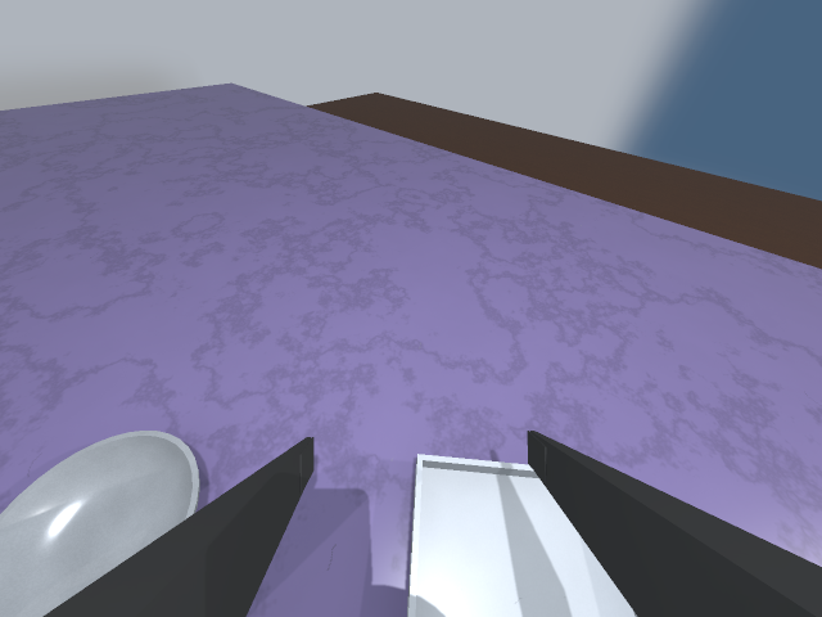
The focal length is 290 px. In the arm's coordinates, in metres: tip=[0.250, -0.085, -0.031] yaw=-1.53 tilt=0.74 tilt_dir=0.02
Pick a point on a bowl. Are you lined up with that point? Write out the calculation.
Bowl: at (91, 517)
Spot straight below the gripper: (417, 473)
Gap right in the picture: about -0.177 m
Gap up in the picture: about -0.013 m
Picture right, in the arm's axes = (cos(yaw), sin(yaw)) = (cos(-1.53), sin(-1.53)) = (0.041, -0.999)
Picture up, in the arm's axes = (-sin(yaw), cos(yaw)) = (0.999, 0.041)
Move = gap right * picture right + gap up * picture up = -0.177 * (0.041, -0.999) + (-0.013) * (0.999, 0.041) = (-0.020, 0.176) m
Target = tip + move = (0.250, -0.085) + (-0.020, 0.176) = (0.230, 0.091) m
Distance to move = sqrt((-0.020)^2 + 0.176^2) = 0.177 m
Lined up (within 0.02 m)? 0.177 >= 0.02, so no
